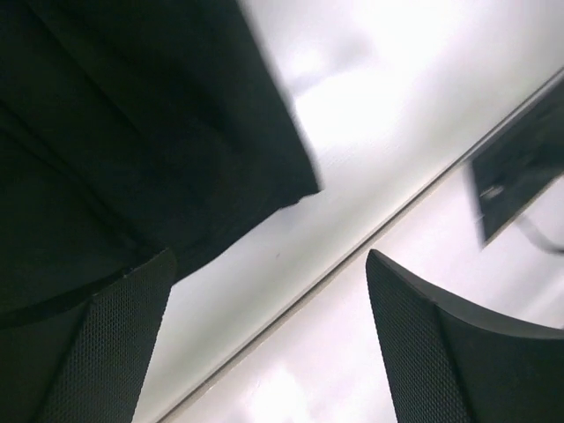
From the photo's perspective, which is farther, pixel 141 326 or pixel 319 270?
pixel 319 270

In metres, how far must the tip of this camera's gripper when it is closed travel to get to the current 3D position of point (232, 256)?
0.13

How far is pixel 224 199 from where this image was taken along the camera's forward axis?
249mm

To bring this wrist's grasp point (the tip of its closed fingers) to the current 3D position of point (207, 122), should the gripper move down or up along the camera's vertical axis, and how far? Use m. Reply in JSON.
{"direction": "up", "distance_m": 0.077}

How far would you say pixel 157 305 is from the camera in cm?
13.0

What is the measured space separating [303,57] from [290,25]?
0.02 meters

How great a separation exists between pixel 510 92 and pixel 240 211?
30.7 cm

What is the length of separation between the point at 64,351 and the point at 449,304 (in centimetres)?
9.2

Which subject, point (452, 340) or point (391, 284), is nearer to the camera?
point (452, 340)

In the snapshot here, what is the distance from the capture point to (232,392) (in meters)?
0.31

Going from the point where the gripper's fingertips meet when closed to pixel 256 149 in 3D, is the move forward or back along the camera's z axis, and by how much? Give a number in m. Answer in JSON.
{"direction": "forward", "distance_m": 0.097}

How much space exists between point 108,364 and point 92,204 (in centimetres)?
14.7

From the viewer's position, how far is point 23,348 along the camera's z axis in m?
0.06

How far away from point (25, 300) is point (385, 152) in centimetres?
28.9

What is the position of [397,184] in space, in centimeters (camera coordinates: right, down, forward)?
(10.8, -2.8, 32.4)

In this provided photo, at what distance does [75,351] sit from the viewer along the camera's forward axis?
79 millimetres

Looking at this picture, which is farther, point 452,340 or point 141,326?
point 141,326

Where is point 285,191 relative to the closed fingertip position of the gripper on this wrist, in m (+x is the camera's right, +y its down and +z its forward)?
(0.009, -0.034, 0.118)

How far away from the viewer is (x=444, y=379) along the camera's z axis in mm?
77

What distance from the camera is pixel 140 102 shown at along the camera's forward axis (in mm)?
206

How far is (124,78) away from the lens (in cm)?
19.8

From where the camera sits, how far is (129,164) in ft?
0.71

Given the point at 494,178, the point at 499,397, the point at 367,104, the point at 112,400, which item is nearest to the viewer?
the point at 499,397

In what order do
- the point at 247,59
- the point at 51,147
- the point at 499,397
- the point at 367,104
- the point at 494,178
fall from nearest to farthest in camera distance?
the point at 499,397, the point at 51,147, the point at 247,59, the point at 367,104, the point at 494,178

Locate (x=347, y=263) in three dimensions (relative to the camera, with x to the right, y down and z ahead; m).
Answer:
(0.061, 0.045, 0.324)

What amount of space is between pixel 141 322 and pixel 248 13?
19.7cm

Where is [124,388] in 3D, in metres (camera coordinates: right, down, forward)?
(-0.048, 0.053, 0.104)
